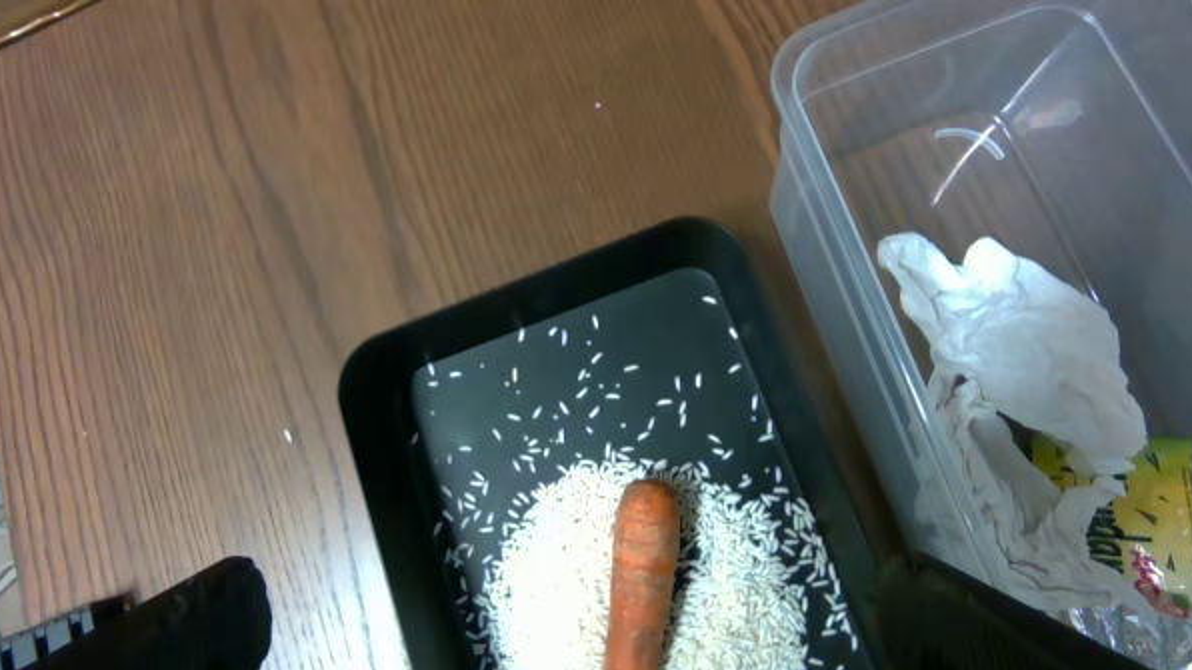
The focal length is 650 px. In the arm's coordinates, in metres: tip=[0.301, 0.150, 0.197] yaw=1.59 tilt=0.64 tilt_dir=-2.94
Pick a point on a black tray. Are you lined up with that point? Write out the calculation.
Black tray: at (373, 403)
Where the gripper would land if it went straight down: (619, 515)
Gap right in the picture ≈ -0.115 m
Gap up in the picture ≈ 0.048 m
Picture right, in the arm's axes = (cos(yaw), sin(yaw)) = (cos(1.59), sin(1.59)) = (-0.019, 1.000)
Picture up, in the arm's axes = (-sin(yaw), cos(yaw)) = (-1.000, -0.019)
Move = gap right × picture right + gap up × picture up = -0.115 × (-0.019, 1.000) + 0.048 × (-1.000, -0.019) = (-0.046, -0.116) m
Goal = tip + move = (0.301, 0.150) + (-0.046, -0.116) = (0.255, 0.034) m
Distance to move = √((-0.046)² + (-0.116)²) = 0.125 m
Lined up (within 0.02 m)? 0.125 ≥ 0.02, so no
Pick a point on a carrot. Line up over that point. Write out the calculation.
Carrot: at (641, 571)
Where the gripper would land if it went straight down: (619, 515)
Gap right in the picture ≈ 0.009 m
Gap up in the picture ≈ -0.021 m
Picture right, in the arm's axes = (cos(yaw), sin(yaw)) = (cos(1.59), sin(1.59)) = (-0.019, 1.000)
Picture up, in the arm's axes = (-sin(yaw), cos(yaw)) = (-1.000, -0.019)
Move = gap right × picture right + gap up × picture up = 0.009 × (-0.019, 1.000) + (-0.021) × (-1.000, -0.019) = (0.021, 0.009) m
Goal = tip + move = (0.301, 0.150) + (0.021, 0.009) = (0.322, 0.159) m
Distance to move = √(0.021² + 0.009²) = 0.023 m
Already lined up (within 0.02 m)? 0.023 ≥ 0.02, so no
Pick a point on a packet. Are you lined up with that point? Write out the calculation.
Packet: at (1147, 525)
Where the gripper would land if it went straight down: (619, 515)
Gap right in the picture ≈ 0.208 m
Gap up in the picture ≈ 0.000 m
Picture right, in the arm's axes = (cos(yaw), sin(yaw)) = (cos(1.59), sin(1.59)) = (-0.019, 1.000)
Picture up, in the arm's axes = (-sin(yaw), cos(yaw)) = (-1.000, -0.019)
Move = gap right × picture right + gap up × picture up = 0.208 × (-0.019, 1.000) + 0.000 × (-1.000, -0.019) = (-0.004, 0.208) m
Goal = tip + move = (0.301, 0.150) + (-0.004, 0.208) = (0.297, 0.358) m
Distance to move = √((-0.004)² + 0.208²) = 0.208 m
Lined up (within 0.02 m)? 0.208 ≥ 0.02, so no
